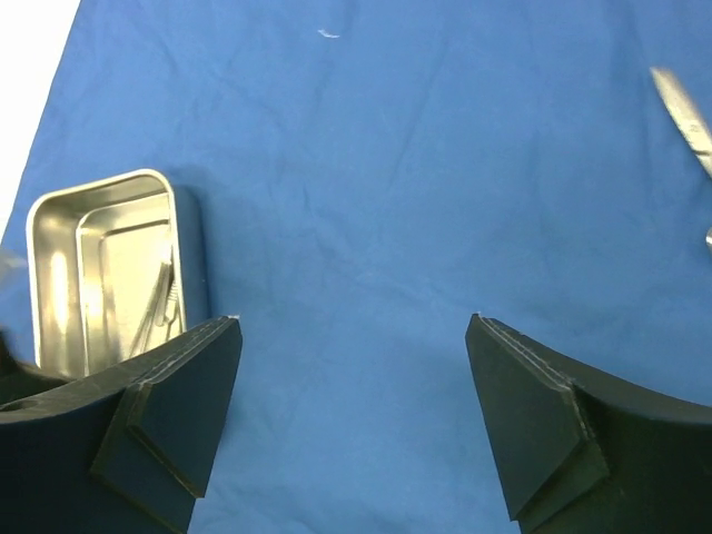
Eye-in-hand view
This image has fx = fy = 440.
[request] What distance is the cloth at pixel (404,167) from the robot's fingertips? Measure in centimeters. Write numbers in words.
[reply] Twenty-one centimetres.
